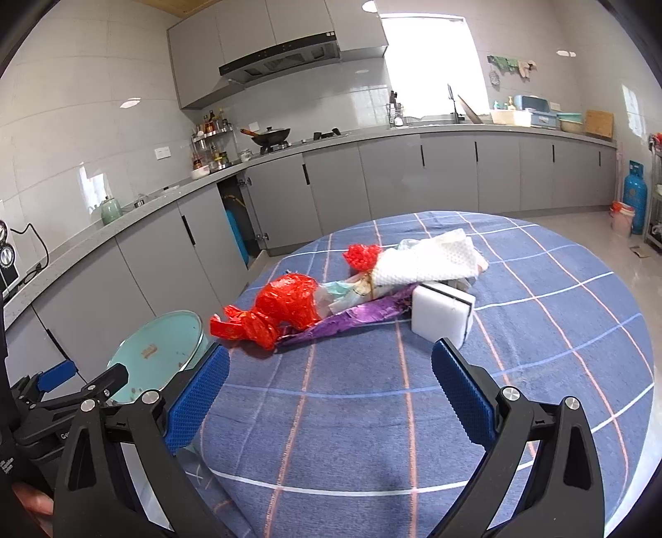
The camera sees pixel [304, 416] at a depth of 18.6 centimeters.
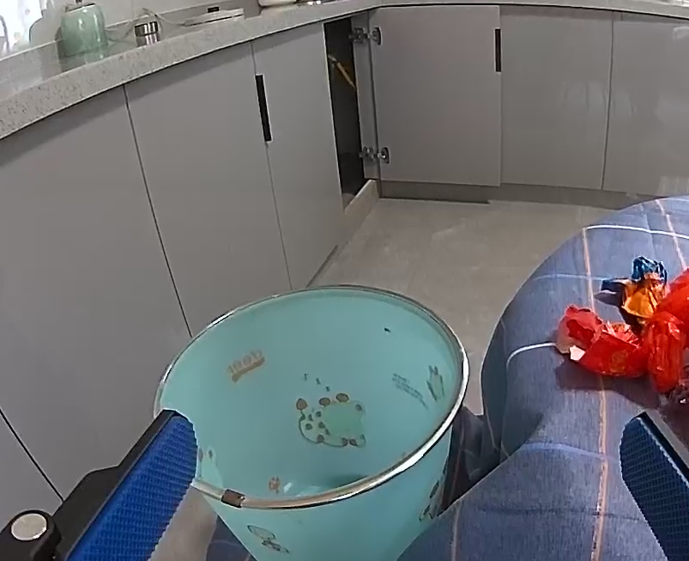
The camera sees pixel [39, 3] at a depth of 104.2 centimeters.
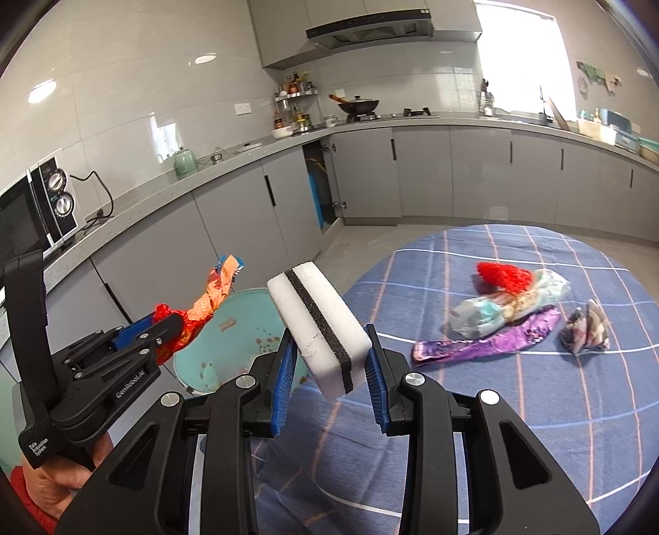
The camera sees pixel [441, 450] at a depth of 4.4 centimeters.
